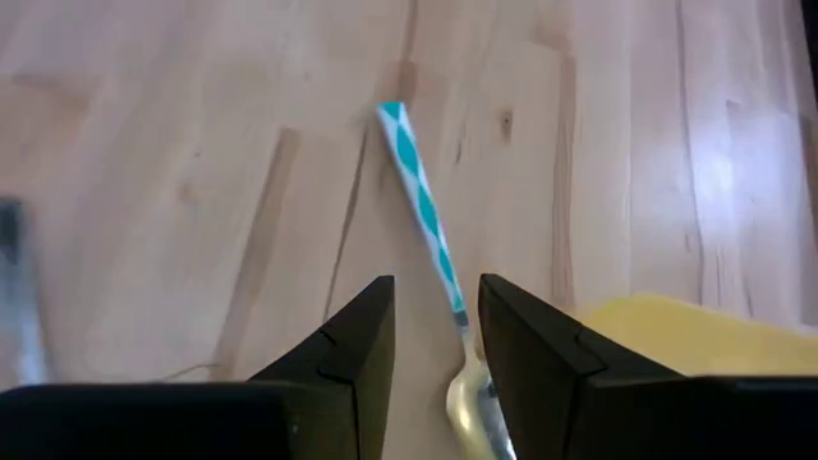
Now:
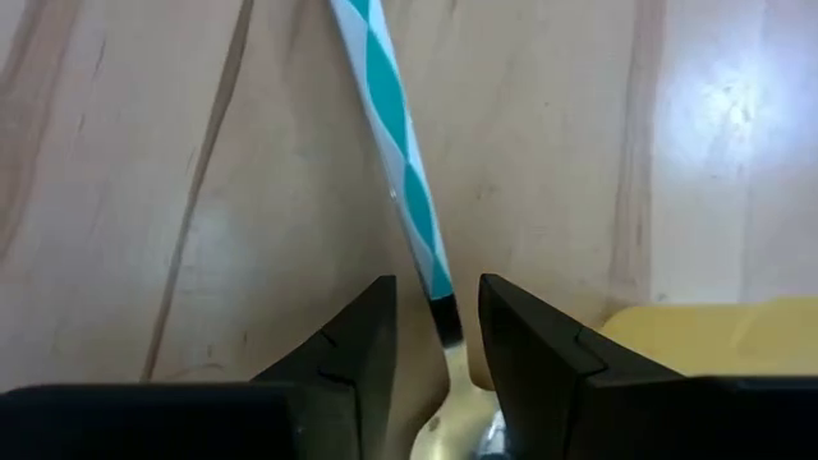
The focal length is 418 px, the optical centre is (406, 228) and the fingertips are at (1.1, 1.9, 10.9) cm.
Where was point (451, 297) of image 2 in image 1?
[463, 307]
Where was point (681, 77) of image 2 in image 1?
[583, 170]
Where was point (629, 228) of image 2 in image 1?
[560, 271]
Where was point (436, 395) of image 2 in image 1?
[456, 366]
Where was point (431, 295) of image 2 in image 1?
[453, 310]
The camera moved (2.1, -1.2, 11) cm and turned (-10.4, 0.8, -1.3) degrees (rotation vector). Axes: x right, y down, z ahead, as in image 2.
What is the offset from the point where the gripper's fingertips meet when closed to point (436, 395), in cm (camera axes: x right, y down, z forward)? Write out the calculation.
Match in image 1: (456, 366)
Lens distortion: small
Corrected for the turn = (456, 366) rotated by (10.4, -0.8, 1.3) degrees = (446, 287)
Parallax in y = 287 − 395 = -108 px
Pixels from centre = 287 − 228 = 59 px
Depth = (focal length × move down − pixels from centre × move ahead) ÷ parallax = (418 × (-1.2) − 59 × 11) ÷ (-108) = (-501.6 − 649) ÷ (-108) = -1150.6 ÷ (-108) = 10.7 cm
Right of the camera = (x − centre x) × depth ÷ focal length = (436 − 406) × 10.7 ÷ 418 = 0.8 cm
Down from the camera = (y − centre y) × depth ÷ focal length = (395 − 228) × 10.7 ÷ 418 = 4.3 cm
Offset = (right, down, depth) − fingertips = (0.8, 4.3, 10.7) − (1.1, 1.9, 10.9) = (-0.3, 2.4, -0.2) cm
Would the fingertips close on that exact spot? no
